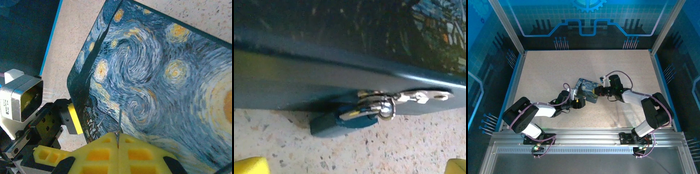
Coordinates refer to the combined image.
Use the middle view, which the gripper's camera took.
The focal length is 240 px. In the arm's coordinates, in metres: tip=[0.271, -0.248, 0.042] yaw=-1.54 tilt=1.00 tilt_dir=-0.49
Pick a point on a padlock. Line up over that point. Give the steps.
Padlock: pixel (336, 122)
Spot straight below the gripper: (317, 169)
Offset right in the picture ≈ -0.007 m, ignoring height (the point only appears right of the landing spot because of the viewpoint)
Offset up in the picture ≈ 0.019 m
Picture right, in the arm's axes = (cos(yaw), sin(yaw)) = (cos(-1.54), sin(-1.54)) = (0.031, -1.000)
Picture up, in the arm's axes = (-sin(yaw), cos(yaw)) = (1.000, 0.031)
Move = offset right × picture right + offset up × picture up = -0.007 × (0.031, -1.000) + 0.019 × (1.000, 0.031) = (0.019, 0.008) m
Goal = tip + move = (0.271, -0.248) + (0.019, 0.008) = (0.290, -0.240) m
Length of the move = √(0.019² + 0.008²) = 0.021 m
Lined up to begin with (within 0.02 m)? 0.021 ≥ 0.02, so no
